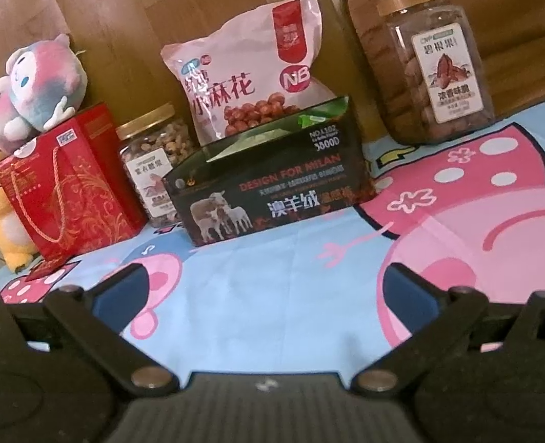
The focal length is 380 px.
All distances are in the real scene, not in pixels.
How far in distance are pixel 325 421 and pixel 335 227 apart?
0.915ft

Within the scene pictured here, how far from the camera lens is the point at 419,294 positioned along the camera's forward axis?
0.339 ft

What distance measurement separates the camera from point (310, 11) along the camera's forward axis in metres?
0.460

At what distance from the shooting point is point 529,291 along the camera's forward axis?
6.80 inches

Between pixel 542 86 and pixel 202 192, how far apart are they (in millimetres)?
436

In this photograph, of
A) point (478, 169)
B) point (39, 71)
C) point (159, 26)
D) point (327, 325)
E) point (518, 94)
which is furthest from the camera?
point (159, 26)

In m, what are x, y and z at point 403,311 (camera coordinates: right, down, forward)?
(0.041, 0.029, 0.115)

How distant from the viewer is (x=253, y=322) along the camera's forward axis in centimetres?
25.7

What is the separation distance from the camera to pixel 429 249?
0.245 m

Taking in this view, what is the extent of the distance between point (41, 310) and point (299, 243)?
0.260 m

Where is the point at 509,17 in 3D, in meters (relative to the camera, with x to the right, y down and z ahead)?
(0.352, -0.283, 0.419)

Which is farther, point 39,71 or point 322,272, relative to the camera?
point 39,71

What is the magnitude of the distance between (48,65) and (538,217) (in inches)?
23.82

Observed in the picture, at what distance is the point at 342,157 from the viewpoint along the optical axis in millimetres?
329

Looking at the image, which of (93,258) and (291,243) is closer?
(291,243)

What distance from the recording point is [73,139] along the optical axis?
46.3 cm

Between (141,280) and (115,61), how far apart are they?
0.536 meters

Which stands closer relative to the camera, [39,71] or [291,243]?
[291,243]

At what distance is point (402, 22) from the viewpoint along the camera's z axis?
0.339 meters

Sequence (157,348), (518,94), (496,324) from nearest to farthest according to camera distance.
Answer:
1. (496,324)
2. (157,348)
3. (518,94)

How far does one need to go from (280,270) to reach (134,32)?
0.445m

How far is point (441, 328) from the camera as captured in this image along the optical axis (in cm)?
7.3

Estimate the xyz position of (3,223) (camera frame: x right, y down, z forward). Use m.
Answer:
(-0.474, 0.017, 0.557)
